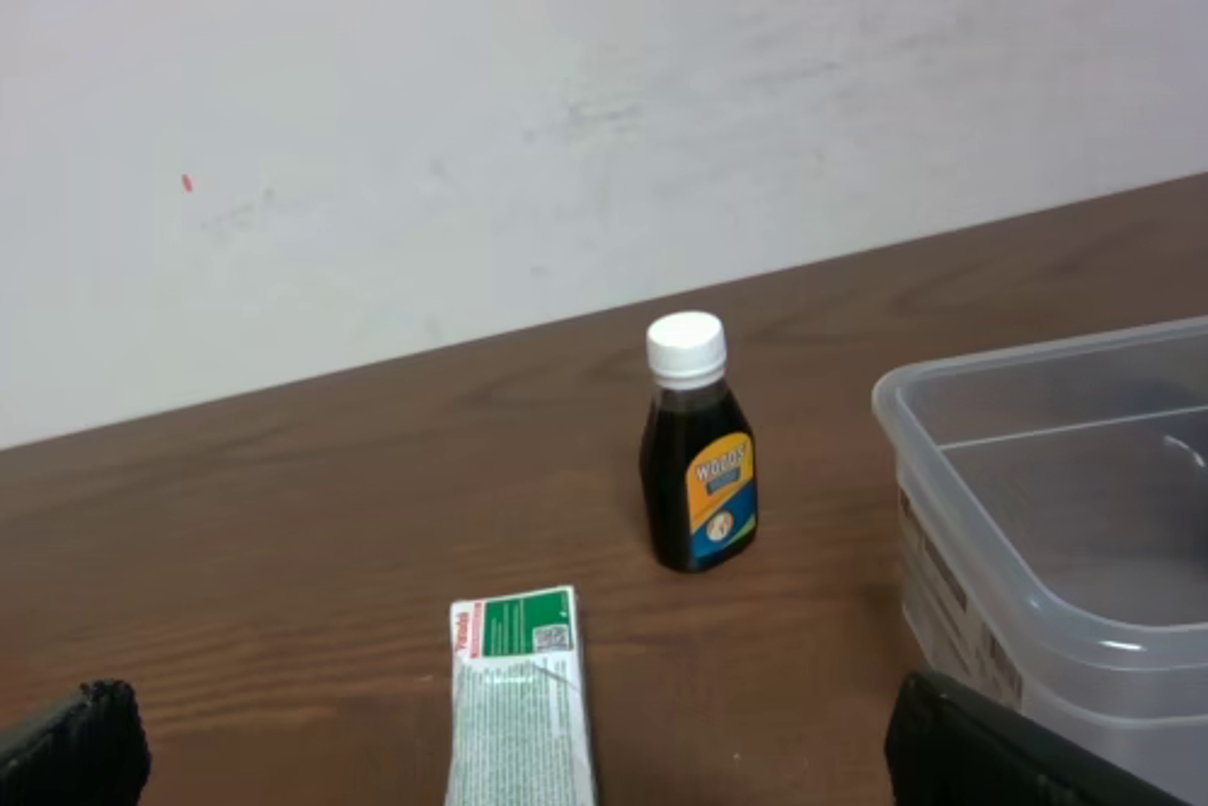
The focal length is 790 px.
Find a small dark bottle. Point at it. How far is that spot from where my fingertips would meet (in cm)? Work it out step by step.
Where the fingertips would meet: pixel (489, 716), depth ≈ 9.5 cm
Small dark bottle: pixel (698, 439), depth ≈ 31.5 cm
Forward = object depth − fingertip depth = 31.5 − 9.5 = 22.0 cm
Right of the fingertips ≈ 8.1 cm
Down from the fingertips ≈ -3.3 cm
Straight-line distance = √(forward² + right² + down²) = √(22.0² + 8.1² + (-3.3)²) = 23.7 cm
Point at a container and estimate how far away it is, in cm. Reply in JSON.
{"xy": [1080, 444], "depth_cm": 27.8}
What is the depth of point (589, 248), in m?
0.59
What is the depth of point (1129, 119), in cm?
55.8
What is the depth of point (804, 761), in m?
0.26
